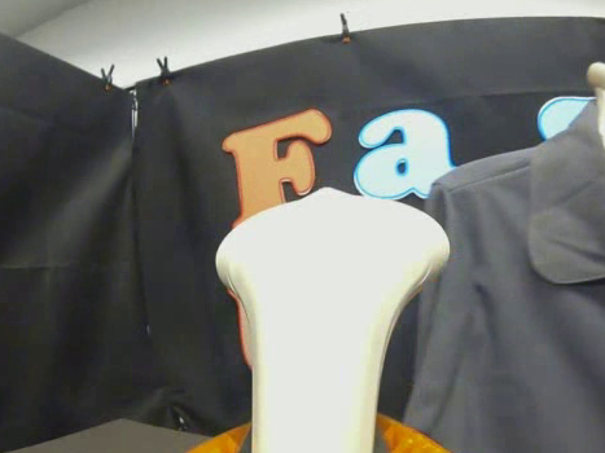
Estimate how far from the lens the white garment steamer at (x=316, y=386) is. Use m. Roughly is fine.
0.1

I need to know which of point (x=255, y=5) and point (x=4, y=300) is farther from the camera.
point (x=255, y=5)

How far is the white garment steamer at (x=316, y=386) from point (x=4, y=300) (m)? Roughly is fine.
1.0

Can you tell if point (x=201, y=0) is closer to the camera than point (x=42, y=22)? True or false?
True

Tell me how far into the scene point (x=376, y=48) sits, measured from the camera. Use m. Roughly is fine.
1.2

